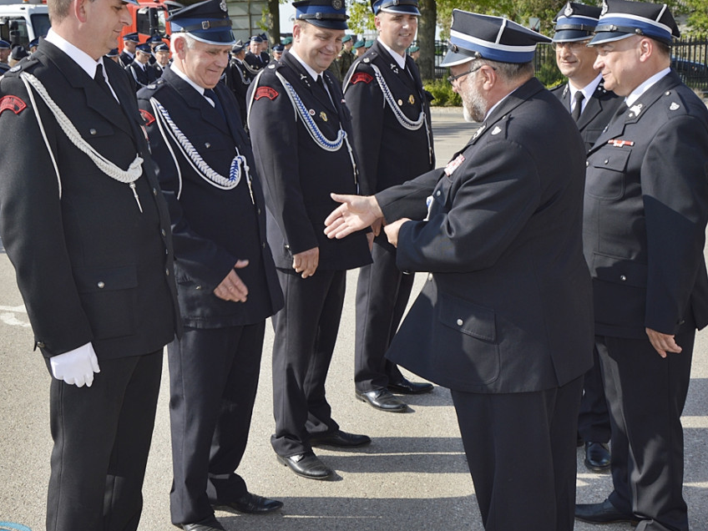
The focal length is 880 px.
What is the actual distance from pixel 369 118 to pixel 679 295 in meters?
2.07

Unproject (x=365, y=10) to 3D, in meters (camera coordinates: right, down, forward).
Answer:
(0.34, -7.82, 26.96)

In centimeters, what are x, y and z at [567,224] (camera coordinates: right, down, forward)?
(66, -13, 272)

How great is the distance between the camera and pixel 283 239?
13.5 ft

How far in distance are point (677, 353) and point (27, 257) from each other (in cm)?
240

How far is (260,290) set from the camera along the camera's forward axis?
11.9 ft

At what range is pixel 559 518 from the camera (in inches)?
115

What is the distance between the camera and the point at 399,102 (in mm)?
4881

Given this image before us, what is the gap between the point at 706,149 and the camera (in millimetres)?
3296

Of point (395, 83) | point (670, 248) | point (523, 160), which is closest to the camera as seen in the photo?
point (523, 160)

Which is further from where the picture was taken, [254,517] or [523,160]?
[254,517]

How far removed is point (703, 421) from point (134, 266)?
3294 mm

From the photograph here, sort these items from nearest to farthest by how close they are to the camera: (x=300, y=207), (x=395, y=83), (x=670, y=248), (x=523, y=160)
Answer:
(x=523, y=160) < (x=670, y=248) < (x=300, y=207) < (x=395, y=83)

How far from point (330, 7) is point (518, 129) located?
1867 millimetres

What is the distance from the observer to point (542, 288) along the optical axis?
8.78 feet

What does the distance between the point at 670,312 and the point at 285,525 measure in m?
1.76

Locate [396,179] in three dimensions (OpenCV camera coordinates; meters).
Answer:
(0.24, -0.48, 4.93)

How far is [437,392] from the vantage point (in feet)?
17.0

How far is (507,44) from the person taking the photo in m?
2.70

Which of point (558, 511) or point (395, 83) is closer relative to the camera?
point (558, 511)

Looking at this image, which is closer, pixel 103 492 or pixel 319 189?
pixel 103 492

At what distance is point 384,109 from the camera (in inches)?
191

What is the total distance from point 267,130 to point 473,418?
178 cm
